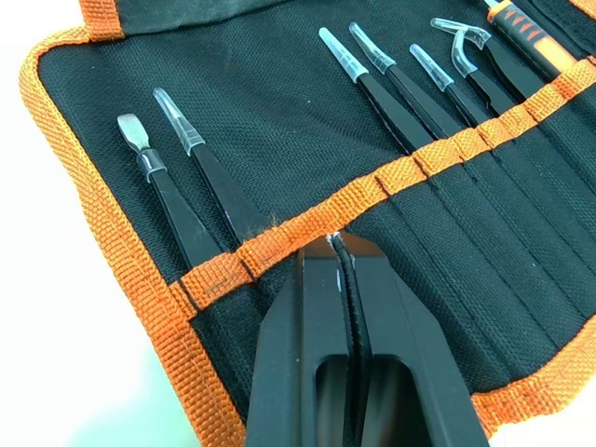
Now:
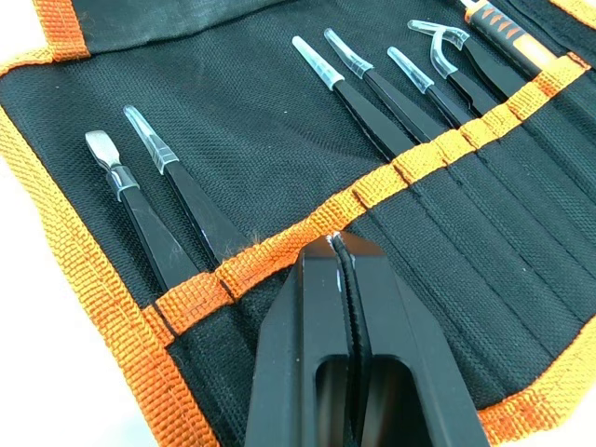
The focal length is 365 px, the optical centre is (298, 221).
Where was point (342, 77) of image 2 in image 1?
[366, 70]
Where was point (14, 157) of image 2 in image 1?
[54, 135]
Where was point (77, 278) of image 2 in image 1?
[112, 254]
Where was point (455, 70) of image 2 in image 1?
[475, 69]
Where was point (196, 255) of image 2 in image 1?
[219, 235]
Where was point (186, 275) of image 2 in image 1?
[209, 254]
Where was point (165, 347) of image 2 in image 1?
[188, 321]
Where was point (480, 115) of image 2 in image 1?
[497, 115]
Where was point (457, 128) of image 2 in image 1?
[474, 126]
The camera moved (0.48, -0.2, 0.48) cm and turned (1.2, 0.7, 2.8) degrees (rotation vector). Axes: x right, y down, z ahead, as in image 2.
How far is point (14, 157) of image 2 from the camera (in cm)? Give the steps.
Same point in image 1: (54, 135)
Lens distortion: small
With the camera's turn undone = (54, 135) rotated by (-1.2, -0.7, -2.8) degrees = (45, 154)
Parallax in x = 45 − 14 = 31 px
Pixels from centre = 45 − 298 = -253 px
Depth = (focal length × move right − pixels from centre × move ahead) / parallax = (365 × 0.48 − (-253) × 0.48) / 31 = (175.2 − (-121.44)) / 31 = 296.64 / 31 = 9.6 cm
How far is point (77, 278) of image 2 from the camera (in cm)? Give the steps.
Same point in image 1: (112, 254)
Lens distortion: small
With the camera's turn undone = (112, 254) rotated by (-1.2, -0.7, -2.8) degrees = (108, 271)
Parallax in x = 108 − 77 = 31 px
Pixels from centre = 108 − 298 = -190 px
Depth = (focal length × move right − pixels from centre × move ahead) / parallax = (365 × 0.48 − (-190) × 0.48) / 31 = (175.2 − (-91.2)) / 31 = 266.4 / 31 = 8.6 cm
